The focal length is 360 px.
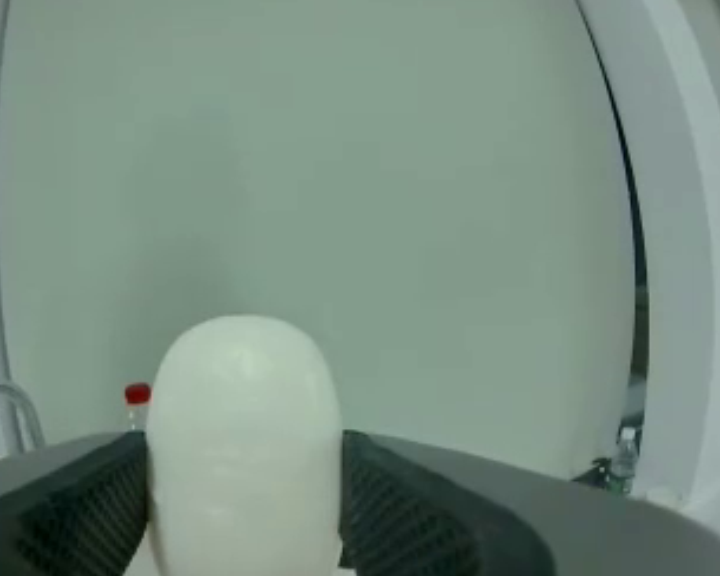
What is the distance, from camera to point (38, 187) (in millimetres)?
546

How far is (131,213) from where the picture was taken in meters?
0.61

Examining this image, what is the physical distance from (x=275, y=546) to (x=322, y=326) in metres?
0.65

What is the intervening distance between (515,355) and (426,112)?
23.60 inches

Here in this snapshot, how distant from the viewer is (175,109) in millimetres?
621

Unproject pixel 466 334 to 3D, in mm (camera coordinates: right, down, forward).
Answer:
(241, 103, 842)

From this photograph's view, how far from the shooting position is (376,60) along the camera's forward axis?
73.5cm

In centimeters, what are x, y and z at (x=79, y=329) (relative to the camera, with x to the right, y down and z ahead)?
(-57.4, 10.1, 59.0)

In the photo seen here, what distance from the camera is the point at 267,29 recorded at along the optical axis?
0.66 m

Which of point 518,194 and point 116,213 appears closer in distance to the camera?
point 116,213

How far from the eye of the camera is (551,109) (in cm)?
87.8

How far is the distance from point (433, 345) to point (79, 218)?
821 mm

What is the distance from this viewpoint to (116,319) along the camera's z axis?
613 mm

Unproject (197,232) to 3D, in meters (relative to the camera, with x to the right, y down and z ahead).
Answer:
(-0.318, -0.110, 0.649)

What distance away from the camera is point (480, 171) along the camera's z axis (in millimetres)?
821

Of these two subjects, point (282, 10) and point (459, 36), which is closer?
point (282, 10)

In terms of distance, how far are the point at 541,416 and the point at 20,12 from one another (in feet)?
5.78

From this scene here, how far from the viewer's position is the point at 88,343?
597 millimetres

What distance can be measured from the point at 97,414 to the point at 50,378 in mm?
137

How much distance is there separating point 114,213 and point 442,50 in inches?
33.14

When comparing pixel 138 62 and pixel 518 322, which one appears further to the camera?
pixel 518 322
